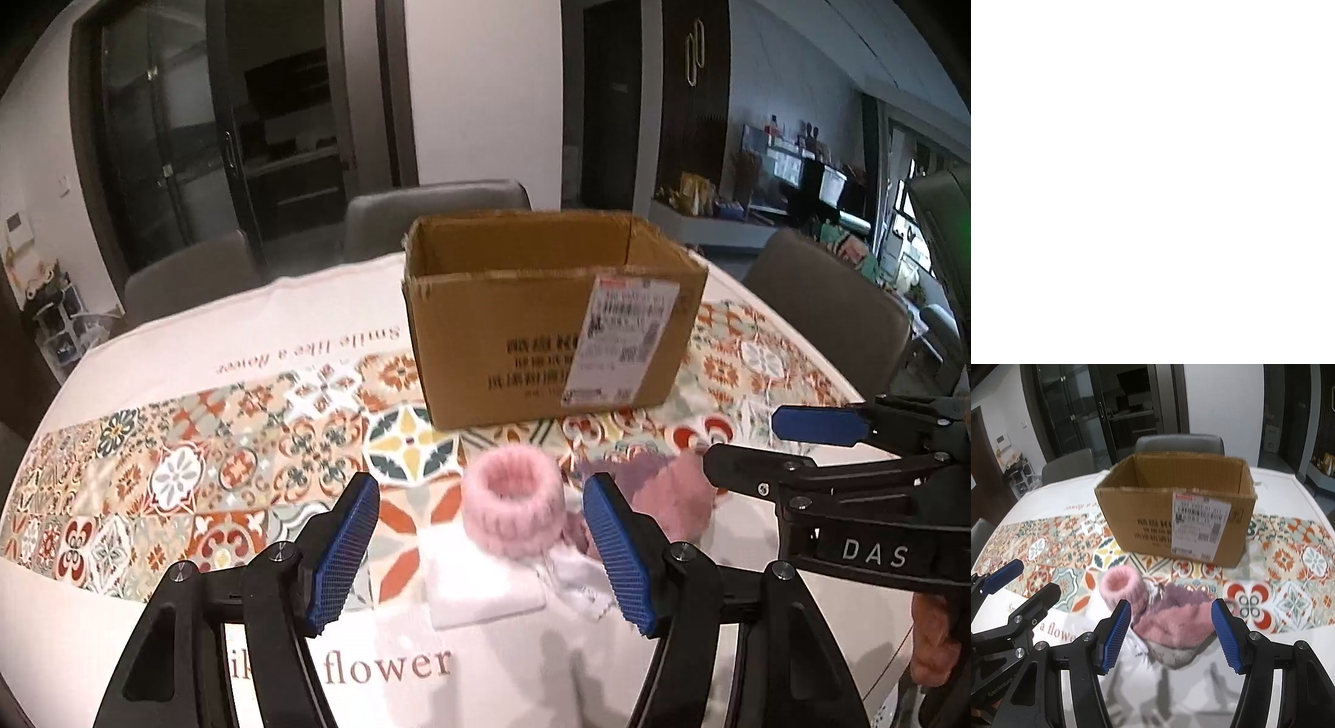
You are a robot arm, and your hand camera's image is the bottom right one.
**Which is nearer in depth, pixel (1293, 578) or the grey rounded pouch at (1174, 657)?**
The grey rounded pouch at (1174, 657).

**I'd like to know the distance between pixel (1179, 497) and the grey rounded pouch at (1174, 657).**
Looks like 20.3 cm.

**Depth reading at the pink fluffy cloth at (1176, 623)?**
Estimated at 19.5 cm.

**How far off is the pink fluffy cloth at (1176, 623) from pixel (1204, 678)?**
The distance is about 9.7 cm.

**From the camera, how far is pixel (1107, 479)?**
I'd estimate 27.6 cm.

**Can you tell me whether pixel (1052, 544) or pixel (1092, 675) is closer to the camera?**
pixel (1092, 675)

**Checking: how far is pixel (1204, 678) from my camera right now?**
Looks like 17.7 cm.

